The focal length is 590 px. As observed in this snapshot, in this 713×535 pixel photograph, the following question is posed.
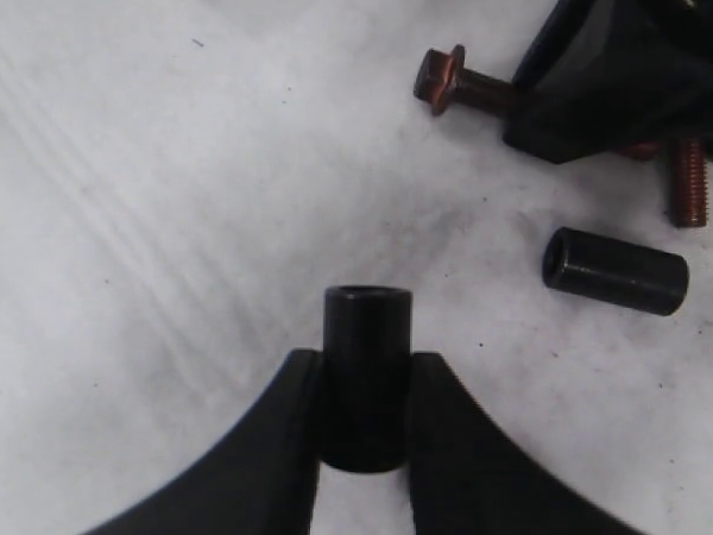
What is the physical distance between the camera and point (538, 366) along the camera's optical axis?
0.537ft

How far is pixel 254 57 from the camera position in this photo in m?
0.169

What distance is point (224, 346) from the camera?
0.162 m

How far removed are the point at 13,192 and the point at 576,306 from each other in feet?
0.526

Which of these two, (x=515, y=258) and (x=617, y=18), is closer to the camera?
(x=617, y=18)

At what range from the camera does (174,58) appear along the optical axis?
169mm

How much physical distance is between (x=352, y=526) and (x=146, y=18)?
0.153m

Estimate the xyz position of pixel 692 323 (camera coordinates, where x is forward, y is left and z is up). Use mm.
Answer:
(166, -94, -16)

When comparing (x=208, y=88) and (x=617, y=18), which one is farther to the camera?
(x=208, y=88)

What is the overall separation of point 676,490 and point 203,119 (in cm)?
16.5

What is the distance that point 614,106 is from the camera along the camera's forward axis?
129 millimetres

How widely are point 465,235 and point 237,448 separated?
0.103 meters

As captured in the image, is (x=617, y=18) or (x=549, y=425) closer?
(x=617, y=18)

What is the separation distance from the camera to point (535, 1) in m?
0.173

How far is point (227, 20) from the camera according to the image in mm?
170

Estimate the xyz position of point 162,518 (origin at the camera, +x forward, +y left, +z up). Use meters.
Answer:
(0.064, 0.020, -0.026)

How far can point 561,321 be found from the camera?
16.5 centimetres

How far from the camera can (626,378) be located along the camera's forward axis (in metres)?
0.164

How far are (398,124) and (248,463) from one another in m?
0.116

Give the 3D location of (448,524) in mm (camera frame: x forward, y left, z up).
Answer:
(79, -12, -34)

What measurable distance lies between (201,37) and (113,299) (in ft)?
0.259
